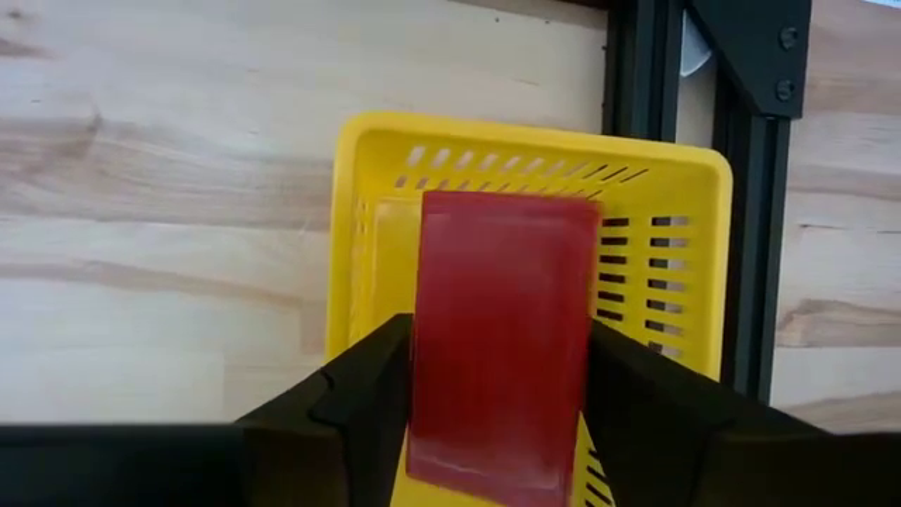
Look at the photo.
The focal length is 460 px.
Camera frame question: should the TCP go up or down to point at the red block at pixel (501,321)?
Answer: up
How much left-right adjustment before the fingers are lined up with the yellow basket at pixel (658,183)? Roughly is fine. Say it as you would aloud.
Answer: fifty-six millimetres right
How much more must the gripper move forward for its fingers to be level with the yellow basket at pixel (658,183)? Roughly is fine. Say it as you would aloud.
Answer: fifty millimetres
